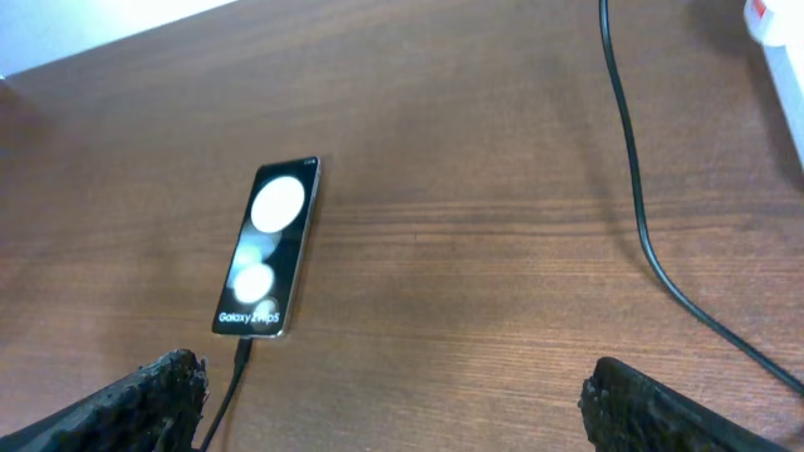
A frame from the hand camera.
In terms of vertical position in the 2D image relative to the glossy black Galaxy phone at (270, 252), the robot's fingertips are further down.
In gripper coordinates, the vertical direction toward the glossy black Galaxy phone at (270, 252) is down.
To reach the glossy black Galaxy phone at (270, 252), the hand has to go left.
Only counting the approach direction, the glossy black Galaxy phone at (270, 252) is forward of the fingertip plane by 0.230 meters.
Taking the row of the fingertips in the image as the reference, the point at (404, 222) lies above it.
